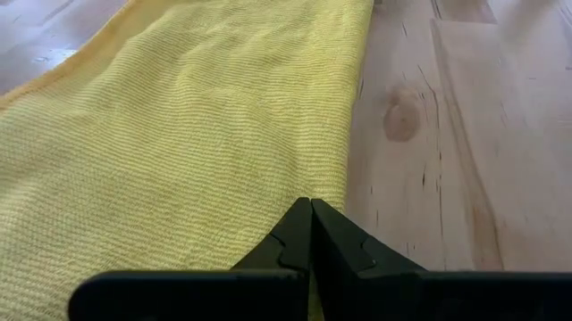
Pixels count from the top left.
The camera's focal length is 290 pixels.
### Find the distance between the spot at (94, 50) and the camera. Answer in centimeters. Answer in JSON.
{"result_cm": 16.1}

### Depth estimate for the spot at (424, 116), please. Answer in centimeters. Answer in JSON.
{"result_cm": 13.2}

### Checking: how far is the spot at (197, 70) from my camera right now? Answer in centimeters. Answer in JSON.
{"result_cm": 14.9}

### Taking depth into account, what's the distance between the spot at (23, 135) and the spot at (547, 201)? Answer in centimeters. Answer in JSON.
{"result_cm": 21.5}

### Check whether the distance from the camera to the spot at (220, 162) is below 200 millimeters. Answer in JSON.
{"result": true}

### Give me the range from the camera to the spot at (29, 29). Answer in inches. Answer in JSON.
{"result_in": 7.4}

